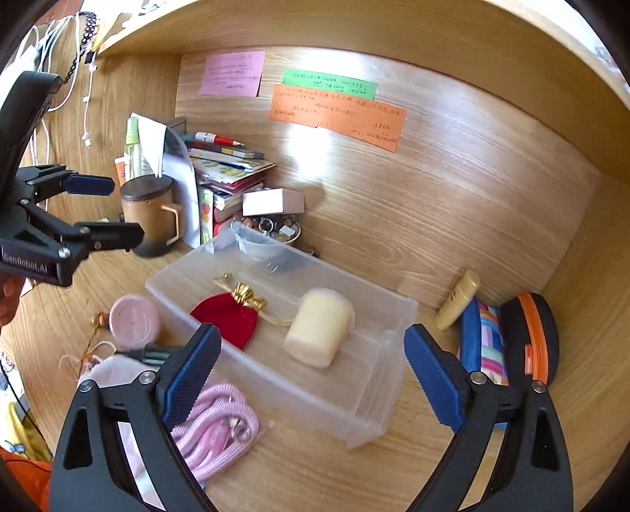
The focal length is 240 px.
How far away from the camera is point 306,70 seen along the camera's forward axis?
0.926 feet

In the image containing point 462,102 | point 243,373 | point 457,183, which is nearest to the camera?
point 243,373

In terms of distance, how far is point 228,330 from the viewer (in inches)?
10.29

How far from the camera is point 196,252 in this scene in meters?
0.271

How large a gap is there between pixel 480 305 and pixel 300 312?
271 mm

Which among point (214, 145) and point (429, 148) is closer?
point (429, 148)

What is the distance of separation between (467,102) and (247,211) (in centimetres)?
35.6

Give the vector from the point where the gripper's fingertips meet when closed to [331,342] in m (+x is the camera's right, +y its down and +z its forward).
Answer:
(0.020, 0.043, 0.105)

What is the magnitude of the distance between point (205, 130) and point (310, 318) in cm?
42.2

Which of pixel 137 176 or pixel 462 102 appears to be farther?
pixel 137 176

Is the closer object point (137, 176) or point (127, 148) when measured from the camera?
point (127, 148)

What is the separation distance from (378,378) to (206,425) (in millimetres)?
191

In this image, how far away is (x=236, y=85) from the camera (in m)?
0.337

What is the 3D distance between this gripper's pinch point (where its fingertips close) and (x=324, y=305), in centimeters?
12.3

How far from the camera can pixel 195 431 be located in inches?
5.88

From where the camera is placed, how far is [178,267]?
250 millimetres

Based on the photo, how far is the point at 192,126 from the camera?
0.416 meters

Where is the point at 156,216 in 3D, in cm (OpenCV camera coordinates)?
(-23.1, -6.9, 30.9)

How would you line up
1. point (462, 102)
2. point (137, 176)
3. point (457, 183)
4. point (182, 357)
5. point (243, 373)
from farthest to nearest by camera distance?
point (137, 176)
point (457, 183)
point (462, 102)
point (243, 373)
point (182, 357)

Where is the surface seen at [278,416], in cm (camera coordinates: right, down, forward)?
(-3.1, 15.4, 20.8)

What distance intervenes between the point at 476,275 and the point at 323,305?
230 mm

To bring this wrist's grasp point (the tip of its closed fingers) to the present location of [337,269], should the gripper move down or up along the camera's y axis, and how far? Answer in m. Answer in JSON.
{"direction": "up", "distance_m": 0.027}

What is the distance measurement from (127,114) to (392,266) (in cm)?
57.9

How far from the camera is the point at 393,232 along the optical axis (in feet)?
1.166

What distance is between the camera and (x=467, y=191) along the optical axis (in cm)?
27.6

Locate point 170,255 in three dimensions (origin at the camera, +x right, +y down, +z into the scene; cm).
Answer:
(-23.6, -1.2, 36.2)

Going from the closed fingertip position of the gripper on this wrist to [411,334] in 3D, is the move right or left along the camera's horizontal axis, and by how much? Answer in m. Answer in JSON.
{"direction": "right", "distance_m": 0.045}
